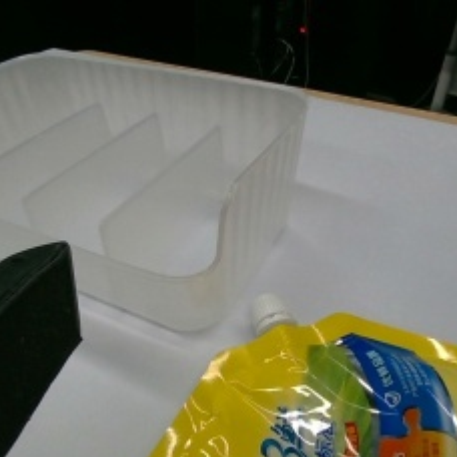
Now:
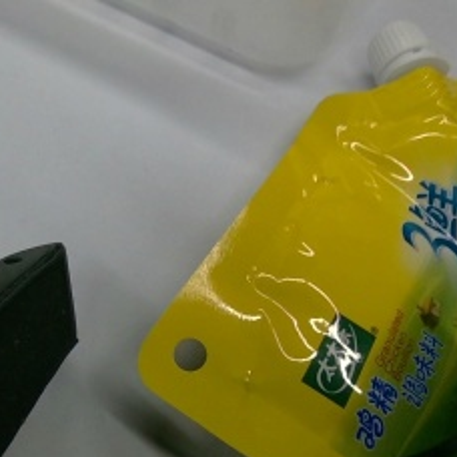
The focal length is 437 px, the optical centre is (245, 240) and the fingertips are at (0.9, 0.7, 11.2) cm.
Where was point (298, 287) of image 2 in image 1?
out of view
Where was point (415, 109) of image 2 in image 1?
[274, 355]
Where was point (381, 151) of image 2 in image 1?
[251, 388]
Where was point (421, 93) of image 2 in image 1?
[278, 343]
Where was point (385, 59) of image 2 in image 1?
[257, 320]
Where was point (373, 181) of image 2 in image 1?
[245, 411]
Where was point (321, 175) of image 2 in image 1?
[211, 412]
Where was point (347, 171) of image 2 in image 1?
[228, 406]
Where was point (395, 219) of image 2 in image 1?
[258, 438]
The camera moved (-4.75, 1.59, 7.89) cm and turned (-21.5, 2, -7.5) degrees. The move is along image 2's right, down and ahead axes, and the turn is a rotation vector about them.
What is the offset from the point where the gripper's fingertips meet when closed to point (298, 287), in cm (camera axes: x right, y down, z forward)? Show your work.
Match in image 1: out of view, so can't triangulate
Estimated depth ≈ 10.6 cm
Right of the camera = (x − centre x) × depth / focal length = (298 − 245) × 10.6 / 437 = 1.3 cm
Down from the camera = (y − centre y) × depth / focal length = (287 − 240) × 10.6 / 437 = 1.1 cm
From the fingertips = (right, down, depth) − fingertips = (1.3, 1.1, 10.6) − (0.9, 0.7, 11.2) = (0.4, 0.4, -0.6) cm
Would the fingertips close on that exact spot? yes
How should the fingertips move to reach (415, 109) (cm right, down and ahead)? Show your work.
Match in image 1: (274, 355)
Lens distortion: small
Without the rotation = (274, 355) rotated by (21.5, -2, 7.5) degrees = (254, 190)
Disparity in x = 254 − 415 = -161 px
Pixels from centre = 254 − 245 = 9 px
Depth = (focal length × move right − pixels from centre × move ahead) / disparity = (437 × (-4.75) − 9 × 7.89) / (-161) = (-2075.75 − 71.01) / (-161) = -2146.76 / (-161) = 13.3 cm
Right of the camera = (x − centre x) × depth / focal length = (415 − 245) × 13.3 / 437 = 5.2 cm
Down from the camera = (y − centre y) × depth / focal length = (109 − 240) × 13.3 / 437 = -4.0 cm
From the fingertips = (right, down, depth) − fingertips = (5.2, -4.0, 13.3) − (0.9, 0.7, 11.2) = (4.3, -4.7, 2.1) cm
Would the fingertips close on that exact spot? no
